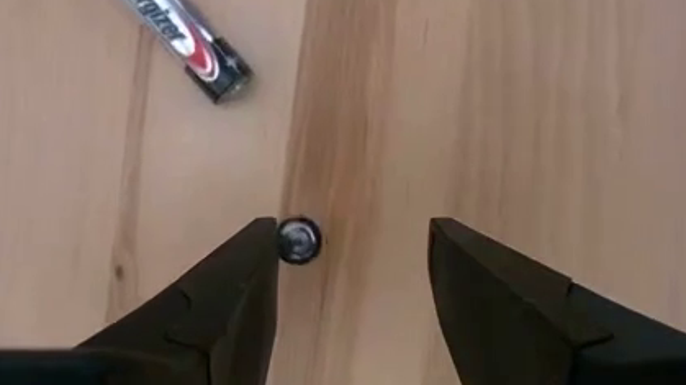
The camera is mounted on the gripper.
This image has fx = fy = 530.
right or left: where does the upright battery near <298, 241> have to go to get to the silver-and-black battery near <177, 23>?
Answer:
Left.
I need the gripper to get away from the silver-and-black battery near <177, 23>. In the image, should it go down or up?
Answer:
Down.
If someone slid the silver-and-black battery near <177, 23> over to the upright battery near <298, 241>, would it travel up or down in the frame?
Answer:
Down.
